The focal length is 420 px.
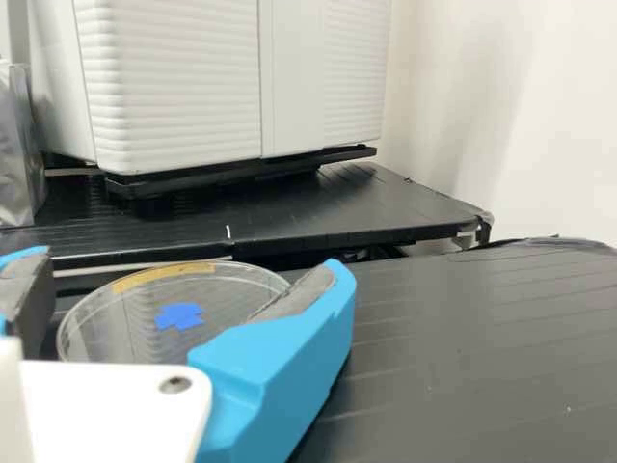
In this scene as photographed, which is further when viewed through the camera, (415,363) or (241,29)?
(241,29)

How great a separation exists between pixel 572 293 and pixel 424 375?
0.086m

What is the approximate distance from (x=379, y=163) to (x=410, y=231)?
0.814 ft

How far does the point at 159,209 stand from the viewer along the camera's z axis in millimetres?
354

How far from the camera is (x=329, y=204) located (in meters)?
0.363

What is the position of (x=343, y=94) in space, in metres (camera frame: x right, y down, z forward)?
(0.031, -0.138, 0.423)

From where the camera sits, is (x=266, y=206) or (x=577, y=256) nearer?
(x=577, y=256)

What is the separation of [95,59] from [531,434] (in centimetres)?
31.3

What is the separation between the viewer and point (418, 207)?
0.349m

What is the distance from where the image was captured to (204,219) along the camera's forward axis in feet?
1.077

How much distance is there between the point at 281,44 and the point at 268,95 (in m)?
0.042

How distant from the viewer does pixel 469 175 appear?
406 mm

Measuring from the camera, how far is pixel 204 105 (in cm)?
32.6

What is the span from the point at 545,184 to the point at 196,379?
343 millimetres

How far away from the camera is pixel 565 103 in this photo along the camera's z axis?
1.035ft

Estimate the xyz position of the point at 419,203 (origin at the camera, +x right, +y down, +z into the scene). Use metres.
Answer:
(0.092, -0.024, 0.361)

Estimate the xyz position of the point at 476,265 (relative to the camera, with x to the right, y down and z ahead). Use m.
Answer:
(0.075, 0.016, 0.192)

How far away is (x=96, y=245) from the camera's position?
0.284m

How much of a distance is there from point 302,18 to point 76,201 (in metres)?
0.256

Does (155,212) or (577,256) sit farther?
(155,212)

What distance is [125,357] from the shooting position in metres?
0.130

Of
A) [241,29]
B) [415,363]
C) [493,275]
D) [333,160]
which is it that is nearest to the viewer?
[415,363]

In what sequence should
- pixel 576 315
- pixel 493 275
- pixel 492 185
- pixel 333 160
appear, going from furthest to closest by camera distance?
pixel 333 160, pixel 492 185, pixel 493 275, pixel 576 315
